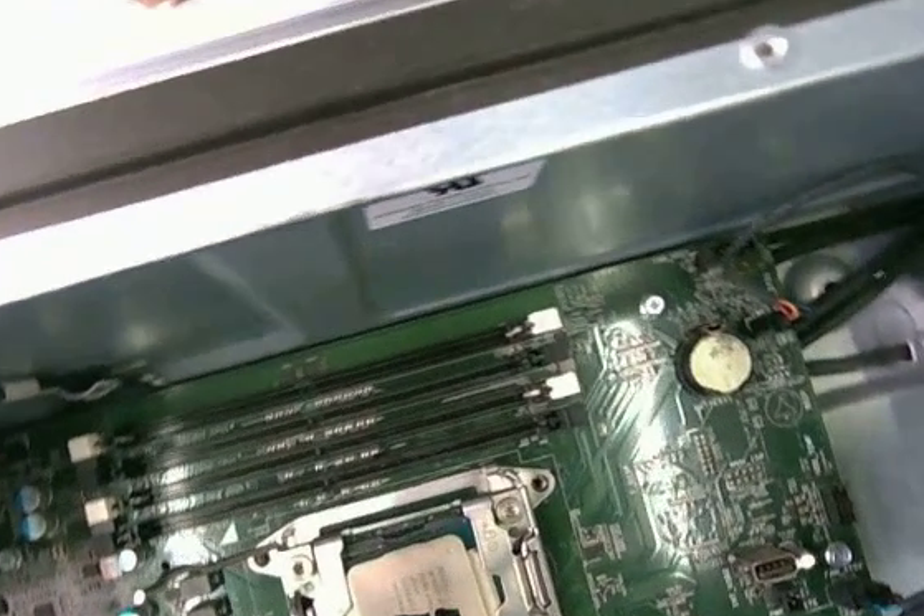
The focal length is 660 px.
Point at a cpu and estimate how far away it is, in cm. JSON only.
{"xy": [404, 593], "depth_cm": 20.6}
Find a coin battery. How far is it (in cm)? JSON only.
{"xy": [716, 360], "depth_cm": 21.1}
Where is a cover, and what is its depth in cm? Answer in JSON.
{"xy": [524, 555], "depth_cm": 20.8}
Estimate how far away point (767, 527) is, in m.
0.214
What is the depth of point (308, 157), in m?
0.069
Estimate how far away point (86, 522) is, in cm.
21.7
